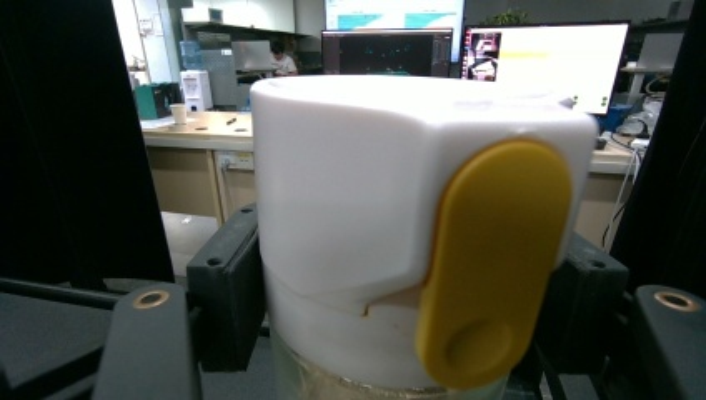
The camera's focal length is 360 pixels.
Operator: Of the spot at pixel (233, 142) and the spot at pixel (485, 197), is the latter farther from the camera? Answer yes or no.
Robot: no
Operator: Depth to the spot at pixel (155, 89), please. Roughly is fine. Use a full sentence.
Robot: The range from the camera to the spot at pixel (155, 89) is 1.8 metres.
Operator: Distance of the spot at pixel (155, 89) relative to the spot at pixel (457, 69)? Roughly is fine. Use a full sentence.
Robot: The 3D distance between the spot at pixel (457, 69) and the spot at pixel (155, 89) comes to 1.4 metres.
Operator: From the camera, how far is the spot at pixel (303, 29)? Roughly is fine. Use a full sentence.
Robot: In this image, the depth of the spot at pixel (303, 29) is roughly 5.2 metres.
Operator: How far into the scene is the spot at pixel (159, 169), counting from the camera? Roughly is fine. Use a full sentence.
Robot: Along the camera's viewing axis, the spot at pixel (159, 169) is 1.6 metres out.
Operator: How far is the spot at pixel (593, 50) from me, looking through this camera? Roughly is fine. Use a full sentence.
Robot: From where the picture was taken, the spot at pixel (593, 50) is about 1.5 metres away.
